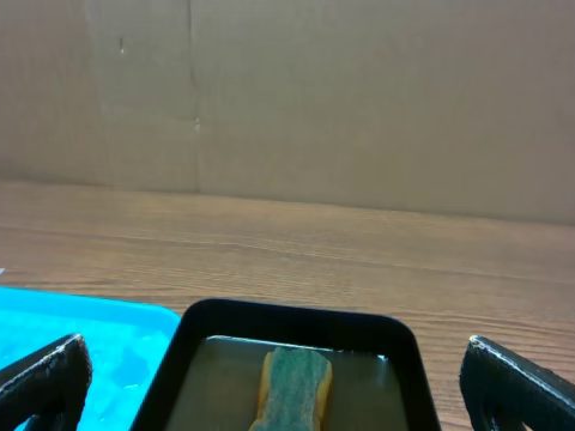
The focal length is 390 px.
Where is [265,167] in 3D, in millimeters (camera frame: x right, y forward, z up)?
(-36, 622, 78)

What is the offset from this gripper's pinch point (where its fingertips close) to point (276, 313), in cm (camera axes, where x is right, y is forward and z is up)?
(-0.6, 23.9, -4.9)

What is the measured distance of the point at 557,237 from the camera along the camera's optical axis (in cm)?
57.9

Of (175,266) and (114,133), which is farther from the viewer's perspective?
(114,133)

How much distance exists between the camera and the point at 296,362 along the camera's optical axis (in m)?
0.31

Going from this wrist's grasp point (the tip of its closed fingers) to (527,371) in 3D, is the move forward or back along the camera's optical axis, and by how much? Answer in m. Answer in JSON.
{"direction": "back", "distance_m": 0.020}

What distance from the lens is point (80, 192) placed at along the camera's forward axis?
626 mm

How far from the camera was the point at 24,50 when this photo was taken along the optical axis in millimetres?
557

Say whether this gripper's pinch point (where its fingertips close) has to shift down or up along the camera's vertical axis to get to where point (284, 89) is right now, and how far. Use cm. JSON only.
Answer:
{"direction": "up", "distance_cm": 21.8}

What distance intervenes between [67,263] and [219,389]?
0.26 meters

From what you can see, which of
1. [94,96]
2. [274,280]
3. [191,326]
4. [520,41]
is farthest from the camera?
[94,96]

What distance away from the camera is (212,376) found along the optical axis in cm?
30.8

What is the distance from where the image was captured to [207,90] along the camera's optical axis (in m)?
0.57

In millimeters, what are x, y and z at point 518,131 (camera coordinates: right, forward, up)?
(333, 570, 122)

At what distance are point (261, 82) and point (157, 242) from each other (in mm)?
271

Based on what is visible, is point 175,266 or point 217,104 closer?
point 175,266

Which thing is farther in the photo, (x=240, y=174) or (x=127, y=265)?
(x=240, y=174)

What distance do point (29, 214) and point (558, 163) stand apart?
78.3 centimetres

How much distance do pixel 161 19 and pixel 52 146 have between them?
0.29 m

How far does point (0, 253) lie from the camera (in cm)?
45.3

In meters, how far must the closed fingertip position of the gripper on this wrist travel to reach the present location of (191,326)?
0.25

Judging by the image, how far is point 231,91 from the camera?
1.867ft

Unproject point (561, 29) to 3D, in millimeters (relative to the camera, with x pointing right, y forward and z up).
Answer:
(351, 507, 239)

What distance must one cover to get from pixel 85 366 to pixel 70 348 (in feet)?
0.04

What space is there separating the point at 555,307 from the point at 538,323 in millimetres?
45

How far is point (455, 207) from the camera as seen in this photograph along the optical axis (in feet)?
2.08

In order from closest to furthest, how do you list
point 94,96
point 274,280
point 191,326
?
point 191,326
point 274,280
point 94,96
